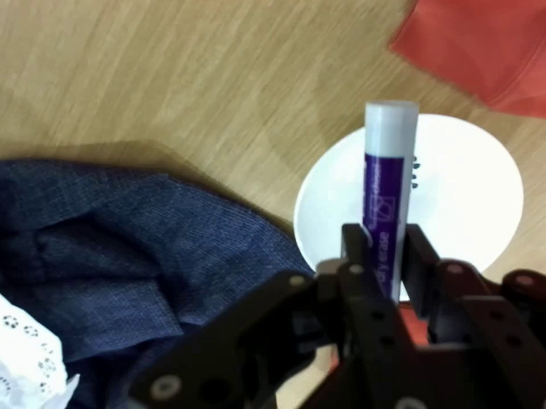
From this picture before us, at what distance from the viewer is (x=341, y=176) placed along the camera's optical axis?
30.5cm

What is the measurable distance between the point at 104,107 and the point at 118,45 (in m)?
0.047

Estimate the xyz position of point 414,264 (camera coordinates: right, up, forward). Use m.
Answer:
(0.051, -0.022, 0.146)

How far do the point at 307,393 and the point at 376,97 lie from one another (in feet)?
1.186

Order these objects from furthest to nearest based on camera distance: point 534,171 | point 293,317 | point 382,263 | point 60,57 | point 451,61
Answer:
point 534,171 > point 60,57 > point 451,61 > point 382,263 > point 293,317

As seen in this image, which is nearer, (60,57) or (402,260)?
(402,260)

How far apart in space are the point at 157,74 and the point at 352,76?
13.4cm

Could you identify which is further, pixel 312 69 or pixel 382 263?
pixel 312 69

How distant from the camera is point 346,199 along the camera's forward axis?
31.8cm

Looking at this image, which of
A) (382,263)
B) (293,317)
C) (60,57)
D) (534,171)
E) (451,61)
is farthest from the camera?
(534,171)

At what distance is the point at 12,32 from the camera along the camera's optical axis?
284mm

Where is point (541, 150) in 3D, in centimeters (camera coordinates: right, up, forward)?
(20.9, 4.2, 31.2)

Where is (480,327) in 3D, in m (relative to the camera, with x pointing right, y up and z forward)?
(0.046, -0.028, 0.090)

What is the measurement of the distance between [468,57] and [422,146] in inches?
2.63

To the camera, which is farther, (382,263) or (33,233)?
(33,233)

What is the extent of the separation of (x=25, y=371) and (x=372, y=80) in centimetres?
33.6

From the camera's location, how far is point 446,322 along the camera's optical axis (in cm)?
11.8

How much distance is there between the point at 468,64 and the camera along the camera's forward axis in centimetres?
26.5

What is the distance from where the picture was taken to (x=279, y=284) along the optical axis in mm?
117

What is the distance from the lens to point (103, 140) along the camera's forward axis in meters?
0.322

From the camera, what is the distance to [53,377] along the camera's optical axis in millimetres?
324

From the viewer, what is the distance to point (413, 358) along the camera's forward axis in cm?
8.1

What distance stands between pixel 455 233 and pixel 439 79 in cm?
11.9
